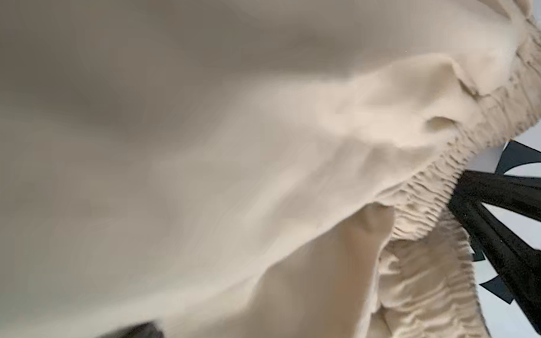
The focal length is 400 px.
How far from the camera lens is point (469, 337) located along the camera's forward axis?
172 millimetres

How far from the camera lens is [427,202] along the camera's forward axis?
15.3 cm

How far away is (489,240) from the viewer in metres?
0.177

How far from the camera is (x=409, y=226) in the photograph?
6.21 inches

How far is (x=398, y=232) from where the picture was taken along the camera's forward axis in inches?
6.28

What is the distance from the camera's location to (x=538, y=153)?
57.9 cm

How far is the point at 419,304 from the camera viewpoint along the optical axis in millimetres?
171
